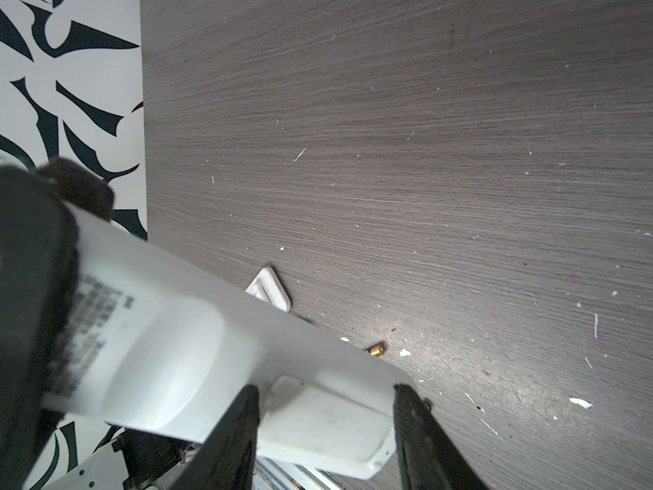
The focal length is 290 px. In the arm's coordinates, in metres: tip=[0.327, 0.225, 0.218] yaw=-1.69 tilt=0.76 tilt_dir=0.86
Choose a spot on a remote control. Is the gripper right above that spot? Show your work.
Remote control: pixel (202, 352)
Going straight down, the gripper lands at: (359, 372)
Gap right in the picture ≈ -0.025 m
Gap up in the picture ≈ 0.018 m
Picture right, in the arm's axes = (cos(yaw), sin(yaw)) = (cos(-1.69), sin(-1.69)) = (-0.119, -0.993)
Picture up, in the arm's axes = (-sin(yaw), cos(yaw)) = (0.993, -0.119)
Move = gap right · picture right + gap up · picture up = -0.025 · (-0.119, -0.993) + 0.018 · (0.993, -0.119) = (0.021, 0.023) m
Goal = tip + move = (0.327, 0.225) + (0.021, 0.023) = (0.348, 0.248) m
Length of the move = √(0.021² + 0.023²) = 0.031 m
Lined up (within 0.02 m)? 0.031 ≥ 0.02, so no
